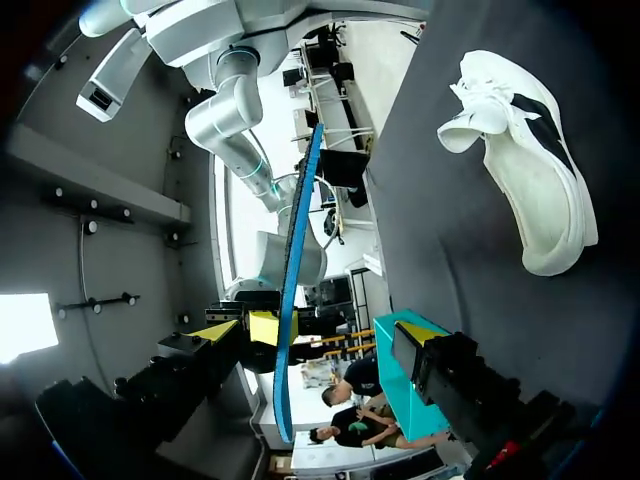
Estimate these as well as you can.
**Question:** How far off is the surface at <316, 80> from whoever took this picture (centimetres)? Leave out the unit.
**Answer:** 318.7

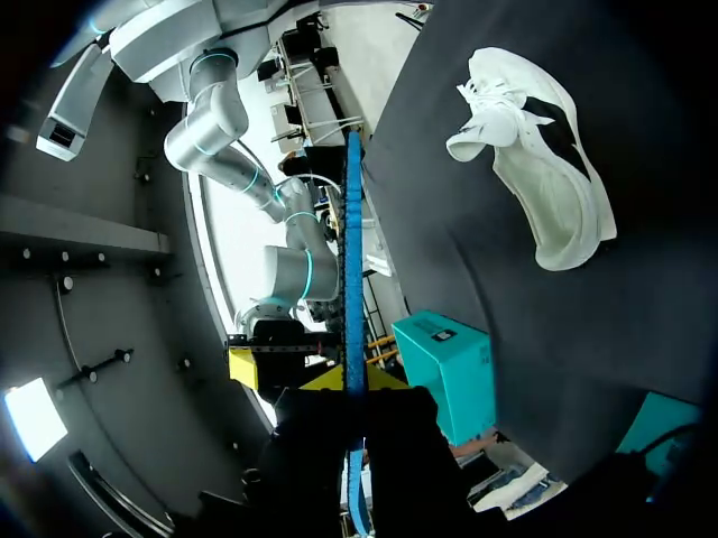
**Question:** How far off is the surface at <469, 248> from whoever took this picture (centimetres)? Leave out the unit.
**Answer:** 46.4

